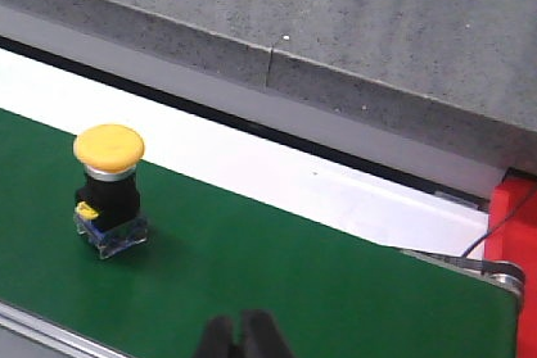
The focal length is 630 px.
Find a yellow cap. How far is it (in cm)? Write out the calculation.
Pixel: (111, 148)
Opposite edges: (73, 148), (144, 148)
Apparent size = 144 - 73 = 71 px
True size ≈ 3.7 cm
Depth = focal length · true size / apparent size = 630 · 3.7 / 71 = 32.8 cm
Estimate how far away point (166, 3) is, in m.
0.58
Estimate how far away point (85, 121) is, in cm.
58.9
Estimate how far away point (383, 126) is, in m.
0.56
